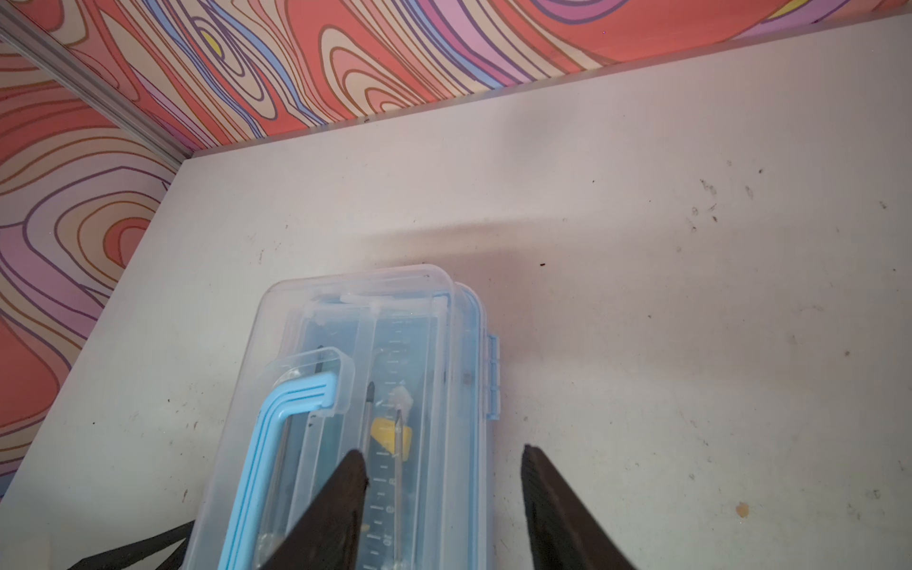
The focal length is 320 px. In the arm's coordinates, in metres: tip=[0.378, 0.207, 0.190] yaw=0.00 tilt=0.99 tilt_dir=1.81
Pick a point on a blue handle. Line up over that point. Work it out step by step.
Blue handle: pixel (305, 394)
Spot straight below the gripper: (513, 464)
Error right in the picture ≈ -0.095 m
Error up in the picture ≈ 0.033 m
Picture right, in the arm's axes = (cos(yaw), sin(yaw)) = (cos(0.00), sin(0.00)) = (1.000, 0.000)
Picture up, in the arm's axes = (-sin(yaw), cos(yaw)) = (0.000, 1.000)
Move = error right * picture right + error up * picture up = -0.095 * (1.000, 0.000) + 0.033 * (0.000, 1.000) = (-0.095, 0.033) m
New position = tip + move = (0.378, 0.207) + (-0.095, 0.033) = (0.283, 0.240) m
Distance to move = sqrt((-0.095)^2 + 0.033^2) = 0.101 m
Lined up to begin with (within 0.02 m)? 0.101 >= 0.02, so no
